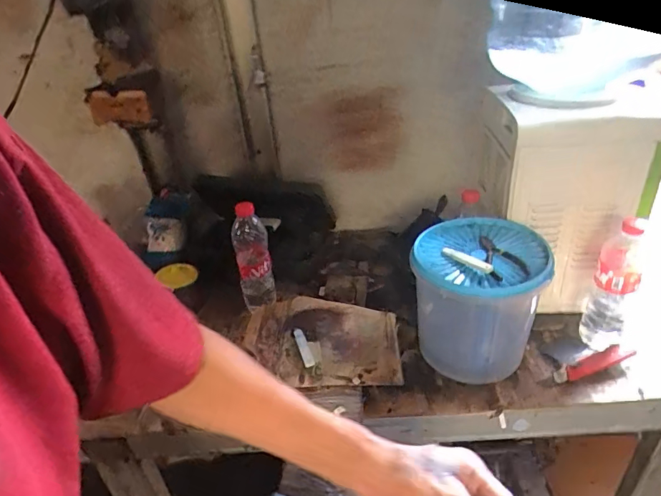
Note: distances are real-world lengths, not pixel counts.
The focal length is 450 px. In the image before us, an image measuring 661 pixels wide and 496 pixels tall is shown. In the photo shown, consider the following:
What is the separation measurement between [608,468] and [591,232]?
0.869m

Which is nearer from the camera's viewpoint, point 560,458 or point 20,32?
point 20,32

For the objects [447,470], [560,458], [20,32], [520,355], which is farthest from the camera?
[560,458]

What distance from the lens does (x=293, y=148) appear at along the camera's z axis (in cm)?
111.8

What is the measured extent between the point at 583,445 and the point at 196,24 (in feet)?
4.739

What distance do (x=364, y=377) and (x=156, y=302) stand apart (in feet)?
1.229

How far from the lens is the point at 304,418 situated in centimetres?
40.5

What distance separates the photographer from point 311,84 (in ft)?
3.201

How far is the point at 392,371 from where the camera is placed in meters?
0.658

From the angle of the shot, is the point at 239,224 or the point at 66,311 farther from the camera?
the point at 239,224

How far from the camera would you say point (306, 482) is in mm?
526

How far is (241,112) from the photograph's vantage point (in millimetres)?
1018

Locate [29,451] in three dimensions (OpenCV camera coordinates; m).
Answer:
(-0.181, 0.122, 0.277)

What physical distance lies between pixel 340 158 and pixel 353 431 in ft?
2.626

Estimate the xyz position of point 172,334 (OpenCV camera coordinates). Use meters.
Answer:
(-0.125, 0.069, 0.363)

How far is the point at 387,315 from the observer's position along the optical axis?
72.5 centimetres

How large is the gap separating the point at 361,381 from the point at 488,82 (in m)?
0.572

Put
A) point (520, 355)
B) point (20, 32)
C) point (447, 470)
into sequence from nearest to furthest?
point (447, 470) < point (520, 355) < point (20, 32)

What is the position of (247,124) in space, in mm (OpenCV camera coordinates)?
(-190, -283, 1040)

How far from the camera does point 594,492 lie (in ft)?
4.033

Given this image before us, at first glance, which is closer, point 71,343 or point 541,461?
point 71,343

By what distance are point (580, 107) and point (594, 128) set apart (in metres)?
0.073

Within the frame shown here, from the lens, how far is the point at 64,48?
98.4 centimetres
